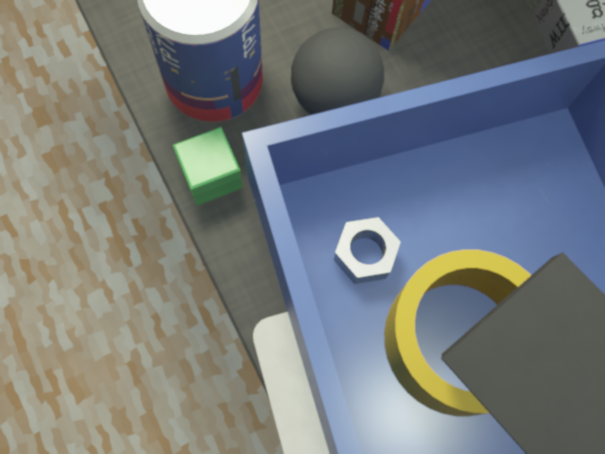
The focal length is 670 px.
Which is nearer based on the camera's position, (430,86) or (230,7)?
(230,7)

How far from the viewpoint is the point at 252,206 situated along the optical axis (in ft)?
1.577

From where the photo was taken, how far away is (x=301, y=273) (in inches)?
15.31

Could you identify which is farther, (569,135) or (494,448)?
(569,135)

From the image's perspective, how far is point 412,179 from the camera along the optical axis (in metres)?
0.487

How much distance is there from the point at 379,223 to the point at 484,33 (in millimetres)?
193

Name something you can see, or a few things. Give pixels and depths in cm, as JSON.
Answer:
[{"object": "ball", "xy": [337, 70], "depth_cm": 44.5}, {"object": "can", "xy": [207, 54], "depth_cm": 41.1}, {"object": "nut", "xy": [373, 234], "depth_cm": 45.9}, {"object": "cube", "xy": [209, 165], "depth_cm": 45.1}]

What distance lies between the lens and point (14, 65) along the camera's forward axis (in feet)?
4.080

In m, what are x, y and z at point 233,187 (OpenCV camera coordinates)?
(-0.049, -0.028, 0.476)

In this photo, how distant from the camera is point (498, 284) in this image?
1.418 ft

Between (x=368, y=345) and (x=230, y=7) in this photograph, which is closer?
(x=230, y=7)

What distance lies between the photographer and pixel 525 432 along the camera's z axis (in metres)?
0.350

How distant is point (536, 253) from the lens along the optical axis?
47.2cm

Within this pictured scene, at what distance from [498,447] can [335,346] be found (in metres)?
0.123

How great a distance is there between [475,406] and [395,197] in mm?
159

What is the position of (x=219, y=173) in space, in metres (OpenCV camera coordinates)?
(-0.056, -0.036, 0.450)

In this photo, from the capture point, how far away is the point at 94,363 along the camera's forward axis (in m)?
1.080

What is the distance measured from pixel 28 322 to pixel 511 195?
87.6cm
